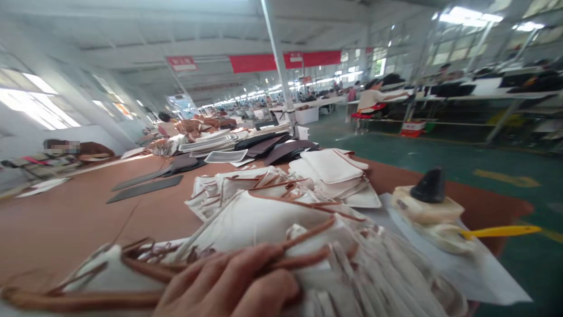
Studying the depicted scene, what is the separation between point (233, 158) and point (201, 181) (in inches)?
20.35

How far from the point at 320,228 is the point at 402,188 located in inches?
17.67

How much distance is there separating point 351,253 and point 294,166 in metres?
0.56

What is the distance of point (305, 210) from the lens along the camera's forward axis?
0.759 ft

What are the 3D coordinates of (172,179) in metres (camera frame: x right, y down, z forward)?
(-0.804, 0.209, 1.054)

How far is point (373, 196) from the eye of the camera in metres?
0.52

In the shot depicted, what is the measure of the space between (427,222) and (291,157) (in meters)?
0.74

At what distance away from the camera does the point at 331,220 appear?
172 millimetres

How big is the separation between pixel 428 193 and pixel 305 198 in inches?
13.16

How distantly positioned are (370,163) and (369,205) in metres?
0.44

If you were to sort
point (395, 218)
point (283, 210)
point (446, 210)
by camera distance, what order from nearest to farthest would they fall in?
point (283, 210)
point (446, 210)
point (395, 218)

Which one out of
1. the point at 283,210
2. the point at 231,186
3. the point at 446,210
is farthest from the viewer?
the point at 231,186

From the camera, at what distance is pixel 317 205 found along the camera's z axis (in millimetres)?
239

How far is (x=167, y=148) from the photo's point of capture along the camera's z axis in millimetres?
1646

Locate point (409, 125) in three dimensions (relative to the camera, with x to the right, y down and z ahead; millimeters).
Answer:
(2442, -840, 2683)

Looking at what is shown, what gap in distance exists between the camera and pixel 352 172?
562 millimetres

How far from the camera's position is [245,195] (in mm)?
298

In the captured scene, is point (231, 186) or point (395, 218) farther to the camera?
point (231, 186)

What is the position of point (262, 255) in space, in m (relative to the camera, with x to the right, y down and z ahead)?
(-0.017, 0.117, 0.125)

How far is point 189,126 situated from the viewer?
5.264ft

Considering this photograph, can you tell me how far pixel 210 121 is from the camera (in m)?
1.74

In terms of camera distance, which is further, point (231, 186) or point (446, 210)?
point (231, 186)
